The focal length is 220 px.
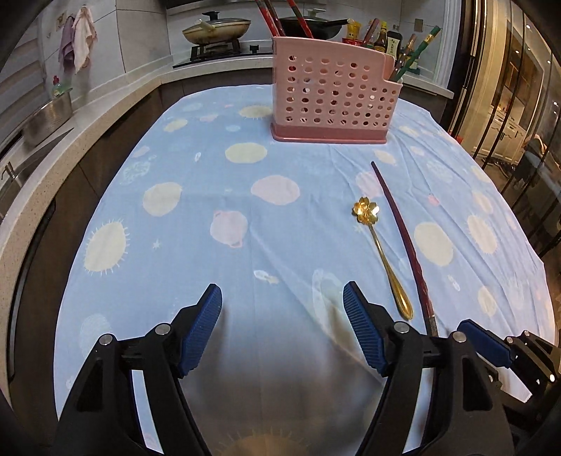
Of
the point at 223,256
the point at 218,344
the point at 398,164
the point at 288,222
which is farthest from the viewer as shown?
the point at 398,164

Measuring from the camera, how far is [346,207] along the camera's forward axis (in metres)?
0.206

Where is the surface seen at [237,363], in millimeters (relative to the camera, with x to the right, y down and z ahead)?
(-28, 89, 119)

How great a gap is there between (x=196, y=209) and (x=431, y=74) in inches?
52.94

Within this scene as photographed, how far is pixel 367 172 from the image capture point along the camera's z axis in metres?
0.245

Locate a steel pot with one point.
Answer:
(49, 116)

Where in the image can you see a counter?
[105, 105]

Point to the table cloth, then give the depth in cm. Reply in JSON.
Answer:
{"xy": [175, 168], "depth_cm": 24.2}

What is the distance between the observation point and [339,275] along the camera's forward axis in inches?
6.34

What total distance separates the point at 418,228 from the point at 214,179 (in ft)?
0.739

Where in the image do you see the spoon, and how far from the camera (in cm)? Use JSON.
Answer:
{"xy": [382, 253], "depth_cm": 17.4}

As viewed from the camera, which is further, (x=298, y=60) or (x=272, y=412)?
(x=298, y=60)

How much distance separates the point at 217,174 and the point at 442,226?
26.5 centimetres

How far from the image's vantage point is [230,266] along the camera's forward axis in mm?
164

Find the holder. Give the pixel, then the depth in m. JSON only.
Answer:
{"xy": [333, 102], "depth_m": 0.246}

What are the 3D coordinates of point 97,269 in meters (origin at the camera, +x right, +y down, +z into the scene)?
(-0.180, 0.041, 0.152)

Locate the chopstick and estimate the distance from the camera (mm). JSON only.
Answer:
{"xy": [408, 242], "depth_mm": 181}

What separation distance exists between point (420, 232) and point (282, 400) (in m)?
0.197

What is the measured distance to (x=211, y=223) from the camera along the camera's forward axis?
18.9 cm

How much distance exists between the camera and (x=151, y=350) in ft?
0.195

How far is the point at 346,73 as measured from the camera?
0.685 ft

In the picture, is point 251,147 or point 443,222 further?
point 251,147

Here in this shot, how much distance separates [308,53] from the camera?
18.9 cm
